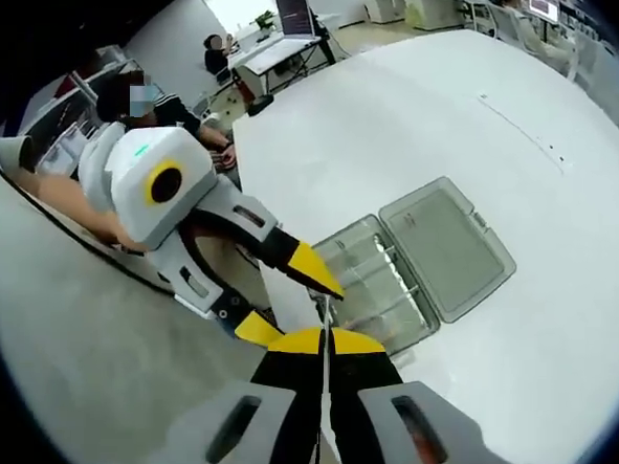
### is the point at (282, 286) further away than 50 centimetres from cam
No

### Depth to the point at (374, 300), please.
26.4 centimetres

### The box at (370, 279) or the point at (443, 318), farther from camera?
The box at (370, 279)

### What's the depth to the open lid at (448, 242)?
23.9 centimetres

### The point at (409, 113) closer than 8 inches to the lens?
No

